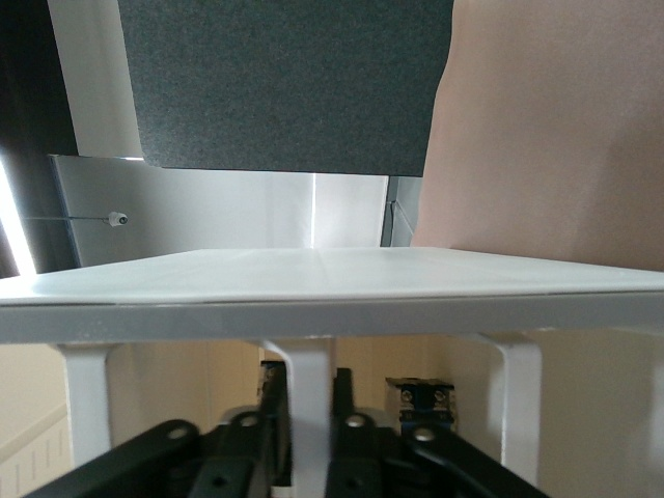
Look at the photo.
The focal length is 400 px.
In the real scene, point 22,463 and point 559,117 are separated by 13.6 in, point to point.
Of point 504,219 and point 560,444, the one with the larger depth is point 504,219.
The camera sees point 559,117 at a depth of 10.3 in.
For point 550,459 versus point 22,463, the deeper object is point 550,459.
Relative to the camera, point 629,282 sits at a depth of 5.0 in.
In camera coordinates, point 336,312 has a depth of 4.4 in.
